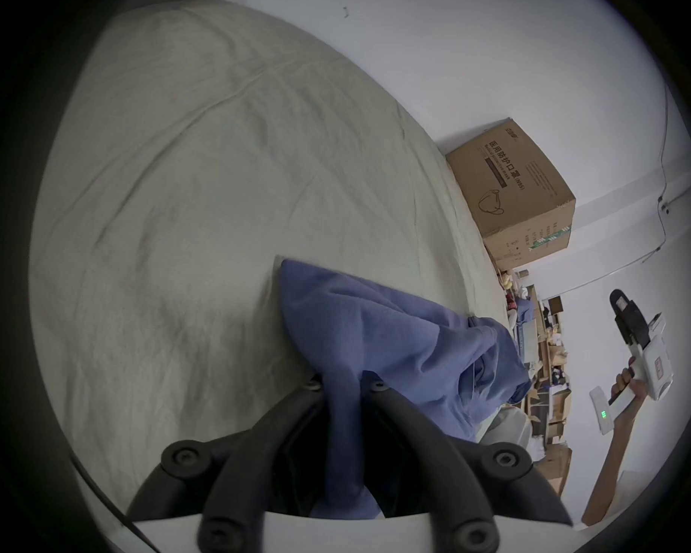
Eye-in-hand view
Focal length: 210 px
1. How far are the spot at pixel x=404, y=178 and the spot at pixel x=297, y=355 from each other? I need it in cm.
29.7 centimeters
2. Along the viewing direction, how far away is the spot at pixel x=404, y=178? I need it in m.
0.298 meters
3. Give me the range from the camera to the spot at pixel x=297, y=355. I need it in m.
0.103 meters
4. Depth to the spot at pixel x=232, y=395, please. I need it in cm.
7.3 centimeters
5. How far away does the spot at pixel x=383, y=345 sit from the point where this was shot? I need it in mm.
125 millimeters
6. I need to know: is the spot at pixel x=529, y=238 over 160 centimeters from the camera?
no
